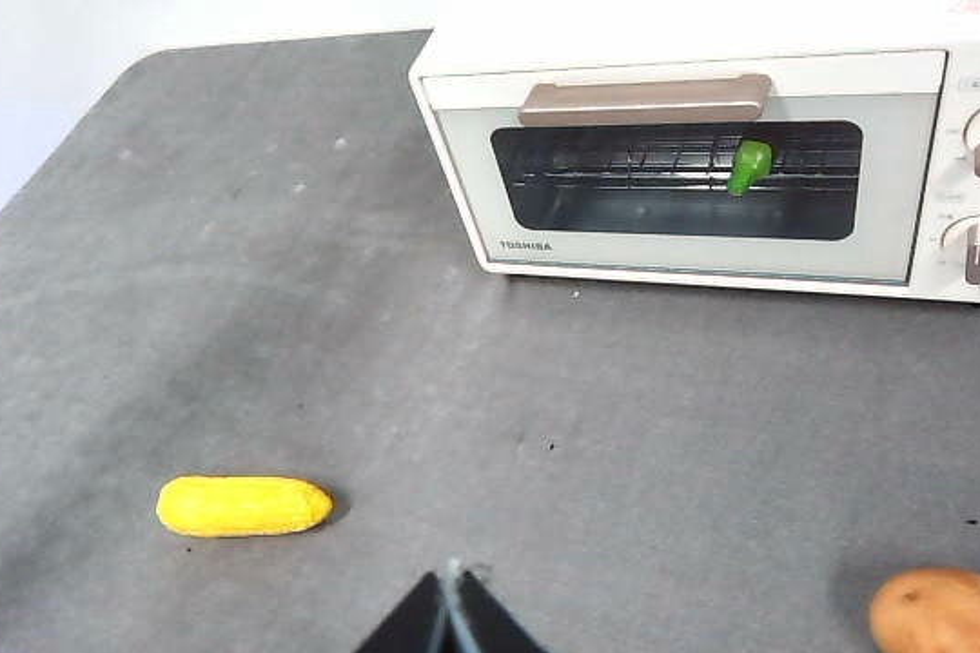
**Is the brown potato or the eggplant the nearer one?**
the brown potato

**distance camera the corn cob
(Unit: cm)**
approx. 56.3 cm

**What depth does the camera see the oven at? (Unit: cm)**
approx. 54.8 cm

**Let me know the length of the corn cob. (Unit: cm)**
approx. 13.4 cm

**Looking at the corn cob, how wide is it? (Unit: cm)**
approx. 4.2 cm

